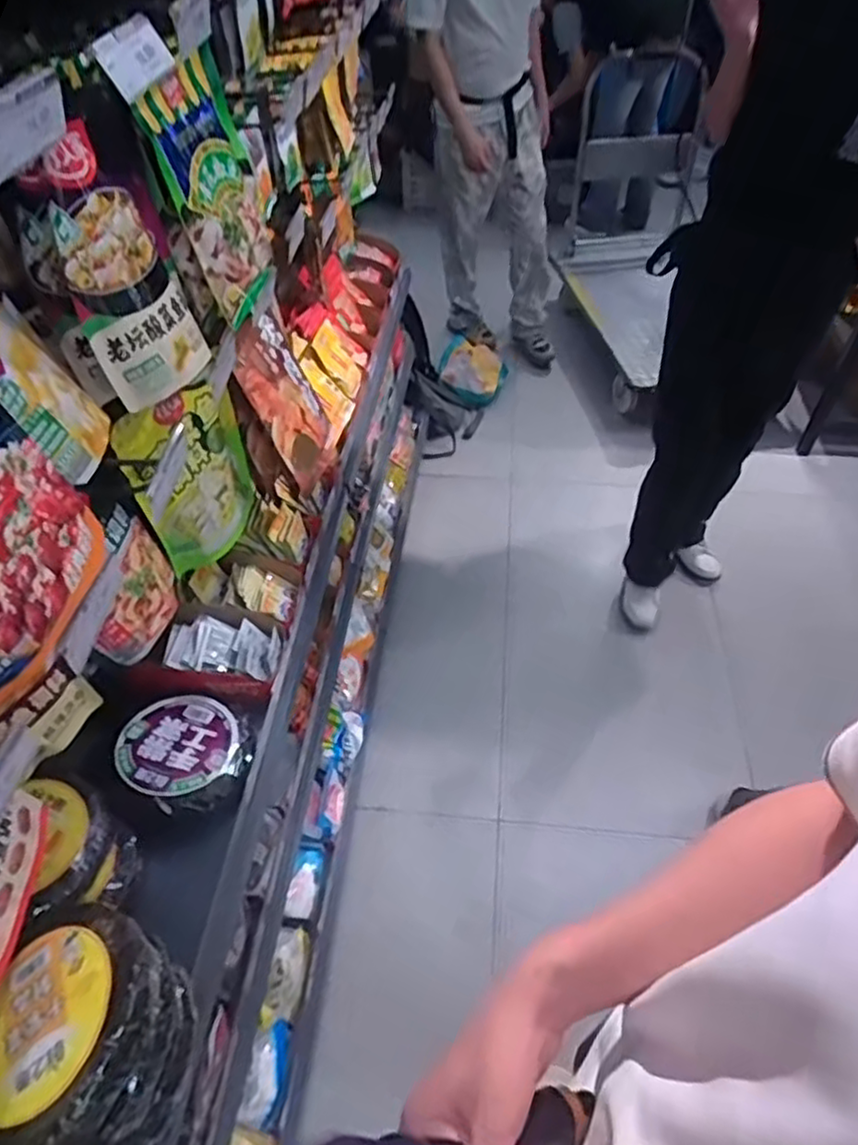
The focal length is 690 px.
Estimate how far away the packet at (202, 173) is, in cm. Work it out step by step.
Edges: (164, 76), (251, 313)
Physical size ≈ 29.4 cm
Apparent size = √((251 - 164)² + (313 - 76)²) = 252 px
Distance = focal length × physical size / apparent size = 690 × 29.4 / 252 = 80.5 cm
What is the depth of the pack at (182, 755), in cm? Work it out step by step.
Edges: (112, 755), (252, 755)
Physical size ≈ 20.3 cm
Apparent size = 252 - 112 = 140 px
Distance = focal length × physical size / apparent size = 690 × 20.3 / 140 = 100.0 cm
